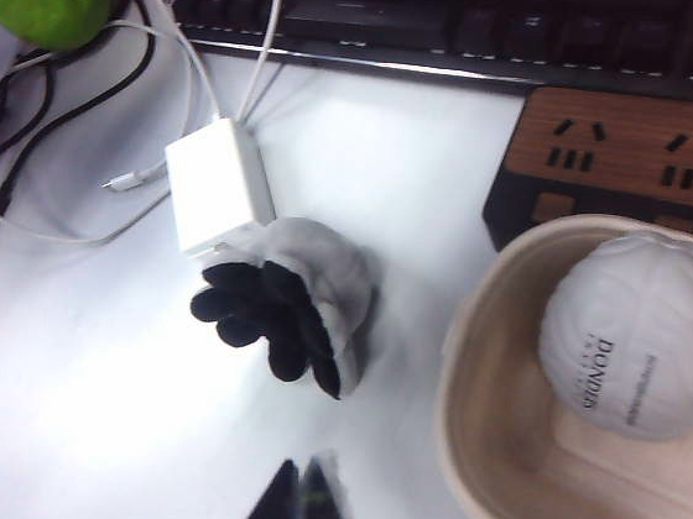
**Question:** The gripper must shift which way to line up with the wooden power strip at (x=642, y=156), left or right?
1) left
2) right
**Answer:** 2) right

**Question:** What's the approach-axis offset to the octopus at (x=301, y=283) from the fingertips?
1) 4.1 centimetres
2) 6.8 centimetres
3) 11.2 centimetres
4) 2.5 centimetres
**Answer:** 3) 11.2 centimetres

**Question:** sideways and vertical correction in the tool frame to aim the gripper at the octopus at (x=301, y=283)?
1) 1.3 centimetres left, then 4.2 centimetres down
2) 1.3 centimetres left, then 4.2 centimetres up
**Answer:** 1) 1.3 centimetres left, then 4.2 centimetres down

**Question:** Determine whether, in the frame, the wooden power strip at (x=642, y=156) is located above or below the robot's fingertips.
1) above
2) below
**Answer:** 1) above

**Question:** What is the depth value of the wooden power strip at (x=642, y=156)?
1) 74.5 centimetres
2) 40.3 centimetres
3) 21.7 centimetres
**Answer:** 3) 21.7 centimetres

